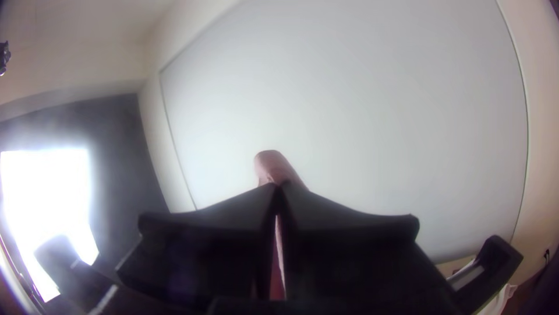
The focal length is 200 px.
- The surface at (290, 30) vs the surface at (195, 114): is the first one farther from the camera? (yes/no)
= No.
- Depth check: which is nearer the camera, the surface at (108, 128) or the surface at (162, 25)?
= surface at (162, 25)
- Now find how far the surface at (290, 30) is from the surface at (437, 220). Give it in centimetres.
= 88.9
